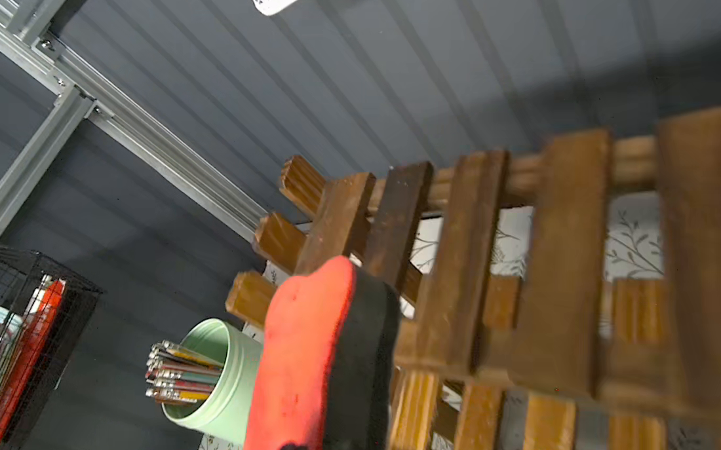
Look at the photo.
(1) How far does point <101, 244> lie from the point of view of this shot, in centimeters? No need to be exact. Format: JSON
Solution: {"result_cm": 58}
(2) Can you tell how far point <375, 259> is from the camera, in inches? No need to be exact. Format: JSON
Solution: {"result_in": 9}
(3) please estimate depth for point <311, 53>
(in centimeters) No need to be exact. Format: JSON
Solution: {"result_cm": 46}
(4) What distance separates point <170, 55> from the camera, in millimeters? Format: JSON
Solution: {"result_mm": 516}
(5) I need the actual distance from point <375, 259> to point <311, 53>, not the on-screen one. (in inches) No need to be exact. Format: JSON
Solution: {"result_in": 12}
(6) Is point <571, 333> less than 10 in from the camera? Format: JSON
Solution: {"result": true}
